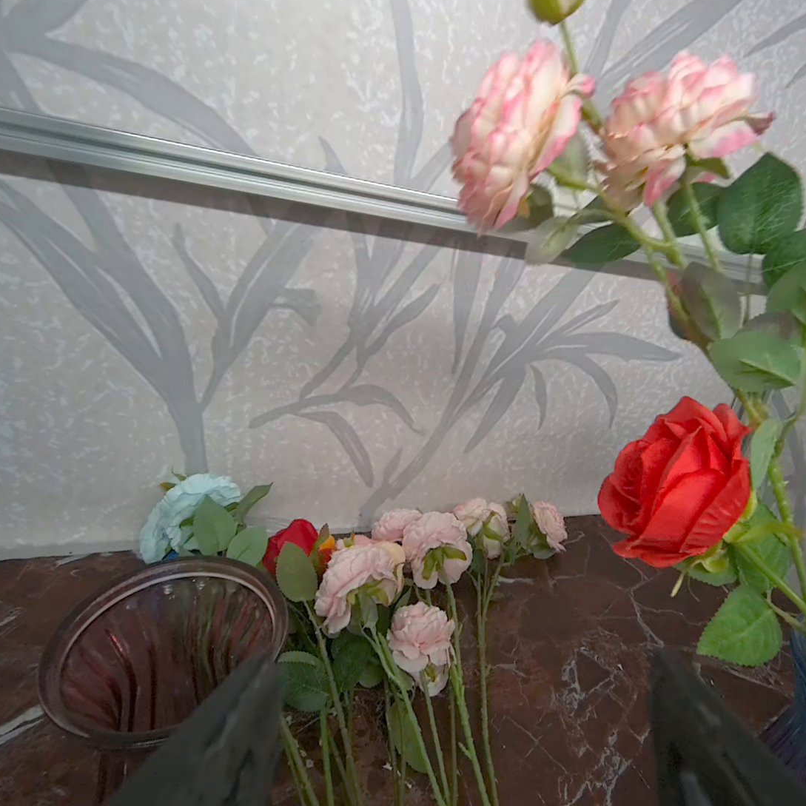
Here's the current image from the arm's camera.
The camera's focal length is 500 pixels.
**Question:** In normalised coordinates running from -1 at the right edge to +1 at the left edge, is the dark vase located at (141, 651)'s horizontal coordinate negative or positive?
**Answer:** positive

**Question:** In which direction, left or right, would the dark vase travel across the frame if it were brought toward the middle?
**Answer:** right

